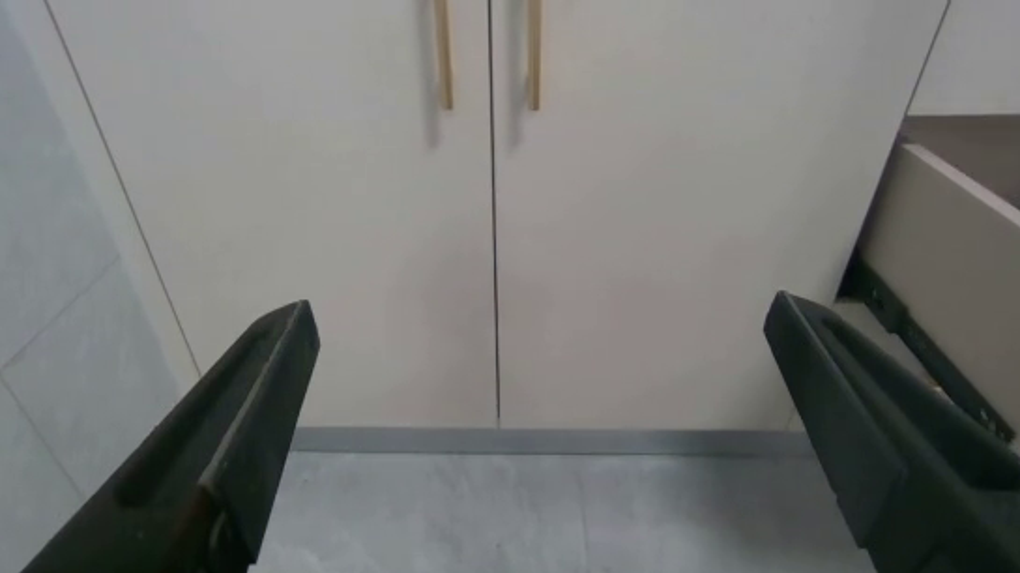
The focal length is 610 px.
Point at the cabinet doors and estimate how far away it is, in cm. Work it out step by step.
Pixel: (502, 188)
Edges: (496, 214), (863, 214)
Span in the image = 863 − 496 = 367 px
Real span ≈ 40.0 cm
Distance from the camera = focal length × real span / span in the image = 610 × 40.0 / 367 = 66.5 cm
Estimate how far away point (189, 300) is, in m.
0.753
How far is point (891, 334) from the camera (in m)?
0.649
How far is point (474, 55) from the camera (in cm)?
56.8
